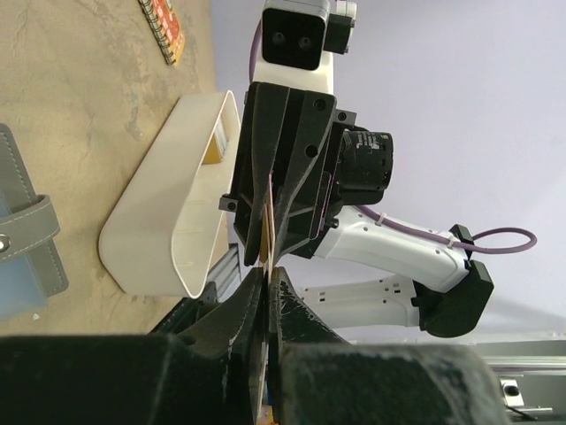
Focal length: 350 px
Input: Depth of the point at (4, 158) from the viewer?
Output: Estimated at 169 mm.
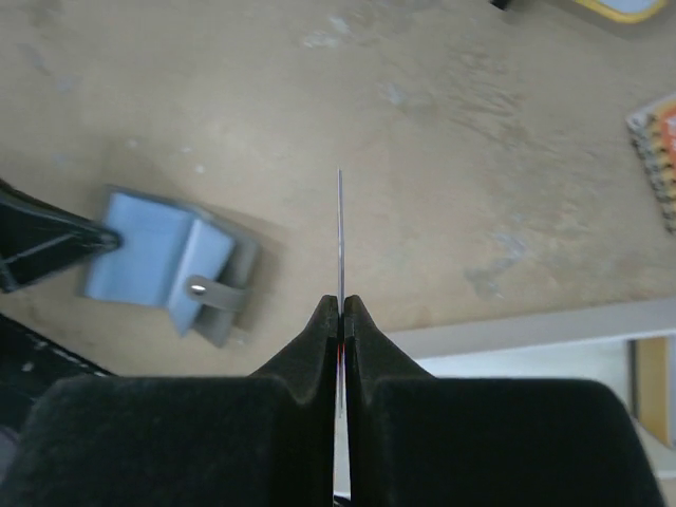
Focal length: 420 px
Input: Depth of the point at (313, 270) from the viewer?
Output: Estimated at 374 mm.
